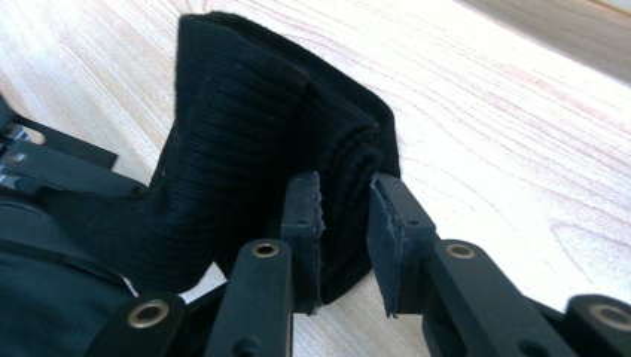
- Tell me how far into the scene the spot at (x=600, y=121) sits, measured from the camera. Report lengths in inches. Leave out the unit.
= 4.5
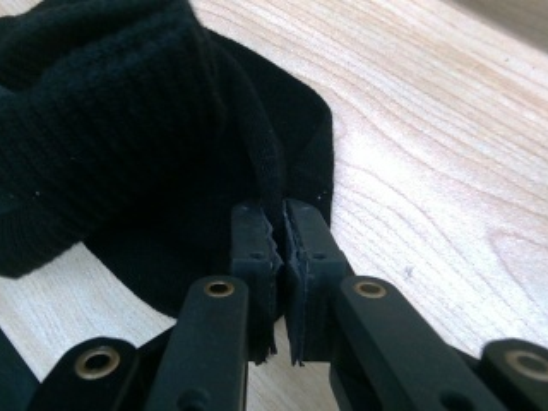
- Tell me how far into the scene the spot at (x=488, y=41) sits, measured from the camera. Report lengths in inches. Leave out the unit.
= 5.0
